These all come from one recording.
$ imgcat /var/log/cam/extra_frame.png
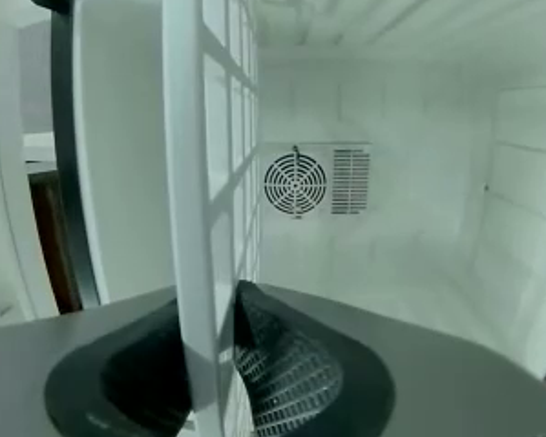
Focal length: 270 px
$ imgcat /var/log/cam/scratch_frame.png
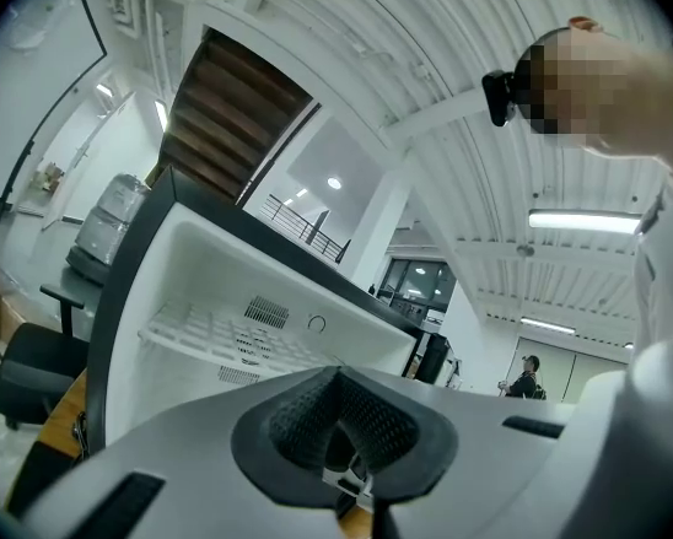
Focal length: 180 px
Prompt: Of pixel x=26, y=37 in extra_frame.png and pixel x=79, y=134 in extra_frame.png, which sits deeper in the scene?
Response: pixel x=26, y=37 in extra_frame.png

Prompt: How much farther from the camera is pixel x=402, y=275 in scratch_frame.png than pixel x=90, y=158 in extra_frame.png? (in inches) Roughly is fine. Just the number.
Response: 208

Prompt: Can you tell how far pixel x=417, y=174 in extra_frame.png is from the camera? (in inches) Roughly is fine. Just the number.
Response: 14

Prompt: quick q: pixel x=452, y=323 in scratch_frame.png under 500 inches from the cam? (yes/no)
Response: Yes

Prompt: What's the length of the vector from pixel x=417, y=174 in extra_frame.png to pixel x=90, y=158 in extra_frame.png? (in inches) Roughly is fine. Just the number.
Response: 15

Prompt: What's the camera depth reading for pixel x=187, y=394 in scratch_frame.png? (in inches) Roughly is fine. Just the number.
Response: 10

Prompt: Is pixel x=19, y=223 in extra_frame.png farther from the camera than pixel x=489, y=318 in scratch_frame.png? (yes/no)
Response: No

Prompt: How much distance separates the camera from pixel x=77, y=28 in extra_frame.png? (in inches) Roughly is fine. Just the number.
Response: 5

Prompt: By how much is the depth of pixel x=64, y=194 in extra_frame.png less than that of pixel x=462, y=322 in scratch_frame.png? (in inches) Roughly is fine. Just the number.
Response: 187

